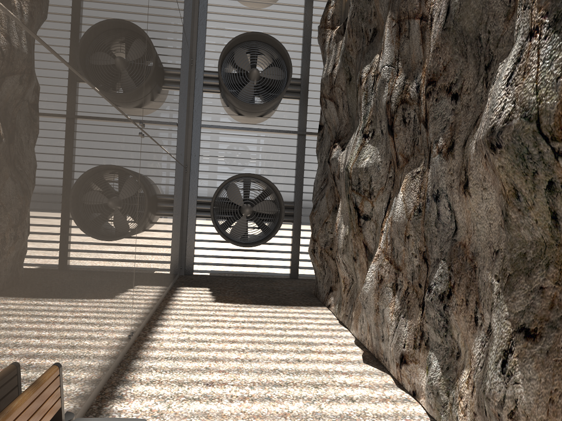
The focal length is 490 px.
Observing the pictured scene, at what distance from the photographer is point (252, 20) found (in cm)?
1192

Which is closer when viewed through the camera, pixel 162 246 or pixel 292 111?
pixel 162 246

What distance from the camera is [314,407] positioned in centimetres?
426

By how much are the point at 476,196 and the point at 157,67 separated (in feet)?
14.7

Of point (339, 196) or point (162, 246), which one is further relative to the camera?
point (339, 196)

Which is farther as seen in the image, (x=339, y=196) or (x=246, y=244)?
(x=246, y=244)

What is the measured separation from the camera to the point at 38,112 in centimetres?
255

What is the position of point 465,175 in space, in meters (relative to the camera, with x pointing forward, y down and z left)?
(3.78, -0.27, -1.44)

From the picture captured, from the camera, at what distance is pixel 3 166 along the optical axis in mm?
2188

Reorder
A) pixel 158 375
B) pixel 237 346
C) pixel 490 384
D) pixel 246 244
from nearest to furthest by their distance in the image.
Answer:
1. pixel 490 384
2. pixel 158 375
3. pixel 237 346
4. pixel 246 244

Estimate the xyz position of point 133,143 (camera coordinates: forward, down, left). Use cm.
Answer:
(507, -70, 154)

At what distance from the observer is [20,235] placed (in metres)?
2.41

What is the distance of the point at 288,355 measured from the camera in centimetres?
572

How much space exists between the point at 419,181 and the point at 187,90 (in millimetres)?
7199

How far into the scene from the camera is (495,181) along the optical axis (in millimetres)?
3313

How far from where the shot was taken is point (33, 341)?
2651 millimetres

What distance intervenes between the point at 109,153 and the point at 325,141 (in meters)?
6.36

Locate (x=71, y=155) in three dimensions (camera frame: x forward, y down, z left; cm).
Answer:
(313, -35, 135)

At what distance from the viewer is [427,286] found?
4.56m

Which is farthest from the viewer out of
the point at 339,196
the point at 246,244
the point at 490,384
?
the point at 246,244

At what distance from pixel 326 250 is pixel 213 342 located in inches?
133

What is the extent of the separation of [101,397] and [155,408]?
1.77 ft

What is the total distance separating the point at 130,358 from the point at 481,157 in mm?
4096
